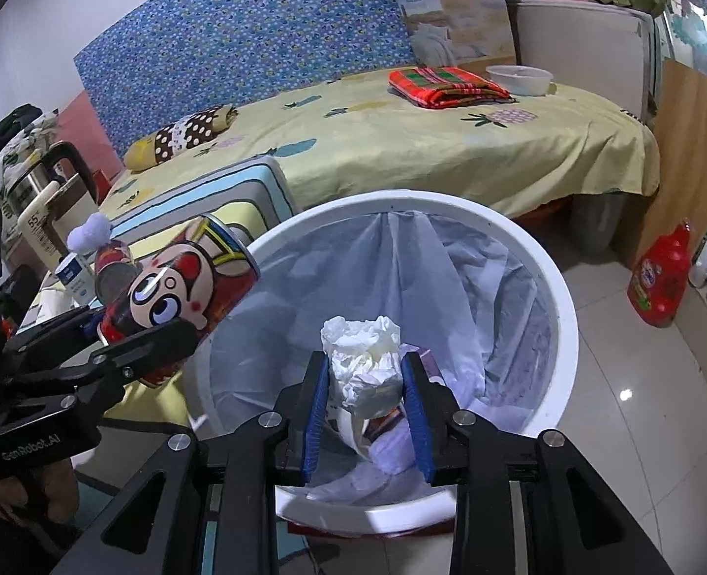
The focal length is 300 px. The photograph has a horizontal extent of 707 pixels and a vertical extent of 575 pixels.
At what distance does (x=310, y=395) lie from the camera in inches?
3.62

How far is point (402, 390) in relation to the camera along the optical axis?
110 millimetres

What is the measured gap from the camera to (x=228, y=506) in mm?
48

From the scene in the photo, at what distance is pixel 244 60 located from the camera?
3.418ft

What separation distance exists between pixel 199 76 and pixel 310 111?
0.740m

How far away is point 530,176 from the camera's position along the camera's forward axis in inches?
20.30

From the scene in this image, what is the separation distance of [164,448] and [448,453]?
7.6 centimetres

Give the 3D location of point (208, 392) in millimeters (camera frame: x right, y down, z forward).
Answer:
(-86, 62, 158)

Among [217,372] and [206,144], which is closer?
[217,372]

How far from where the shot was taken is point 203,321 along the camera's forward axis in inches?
5.29

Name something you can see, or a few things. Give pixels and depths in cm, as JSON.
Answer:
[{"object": "red can", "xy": [185, 285], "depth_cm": 12.5}, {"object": "tissue wad", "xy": [365, 362], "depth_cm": 11.1}, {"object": "bin", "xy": [561, 314], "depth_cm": 13.5}]

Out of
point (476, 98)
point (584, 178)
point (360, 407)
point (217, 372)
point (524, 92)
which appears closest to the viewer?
point (360, 407)

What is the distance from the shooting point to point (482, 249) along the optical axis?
21.9 cm

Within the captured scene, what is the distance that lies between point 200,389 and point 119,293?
169 millimetres

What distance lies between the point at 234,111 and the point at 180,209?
108.4cm

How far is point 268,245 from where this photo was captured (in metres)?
0.242

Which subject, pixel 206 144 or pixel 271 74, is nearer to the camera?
pixel 206 144

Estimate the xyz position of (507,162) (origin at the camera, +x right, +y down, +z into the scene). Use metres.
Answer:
(0.300, -0.243, 0.500)
